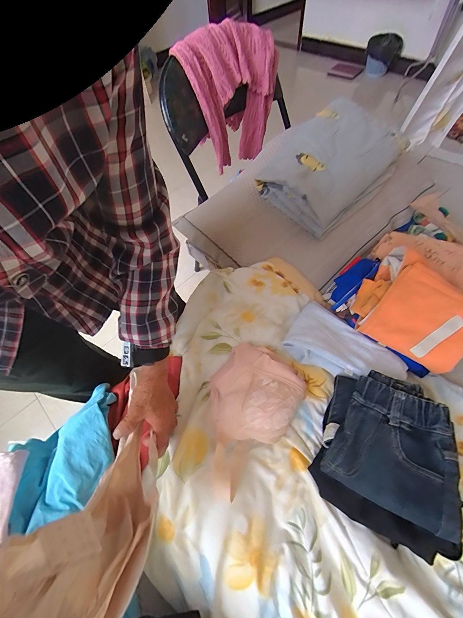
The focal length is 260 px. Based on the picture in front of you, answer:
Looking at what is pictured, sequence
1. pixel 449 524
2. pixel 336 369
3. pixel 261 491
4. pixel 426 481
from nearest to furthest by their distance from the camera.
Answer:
pixel 449 524 → pixel 426 481 → pixel 261 491 → pixel 336 369

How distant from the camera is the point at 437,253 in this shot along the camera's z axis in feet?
1.922

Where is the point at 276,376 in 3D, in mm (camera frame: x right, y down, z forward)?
(80, 119, 455)

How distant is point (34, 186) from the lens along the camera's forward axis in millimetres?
159

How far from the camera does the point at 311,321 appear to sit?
0.532 metres

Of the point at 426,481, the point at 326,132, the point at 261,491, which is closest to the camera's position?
the point at 426,481

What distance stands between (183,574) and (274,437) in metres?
0.225

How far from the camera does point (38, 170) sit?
157mm

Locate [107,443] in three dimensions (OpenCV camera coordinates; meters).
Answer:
(-0.206, 0.224, 0.424)

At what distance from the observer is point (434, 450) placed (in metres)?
0.360

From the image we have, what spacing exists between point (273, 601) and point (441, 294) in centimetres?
54.9

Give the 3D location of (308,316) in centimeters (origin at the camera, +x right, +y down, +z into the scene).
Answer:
(16.4, 1.6, 54.1)

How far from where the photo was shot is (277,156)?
0.639 m

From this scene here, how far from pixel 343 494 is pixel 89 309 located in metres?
0.480

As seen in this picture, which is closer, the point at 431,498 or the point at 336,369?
the point at 431,498

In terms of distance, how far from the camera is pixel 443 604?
34.2 cm

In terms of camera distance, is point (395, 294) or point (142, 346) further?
point (395, 294)

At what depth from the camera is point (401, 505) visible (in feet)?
1.097

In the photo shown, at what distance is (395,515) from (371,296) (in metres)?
0.346

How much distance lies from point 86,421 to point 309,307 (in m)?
0.473

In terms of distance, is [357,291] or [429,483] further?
[357,291]

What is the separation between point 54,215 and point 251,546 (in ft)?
1.586

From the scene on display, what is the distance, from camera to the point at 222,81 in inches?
27.39
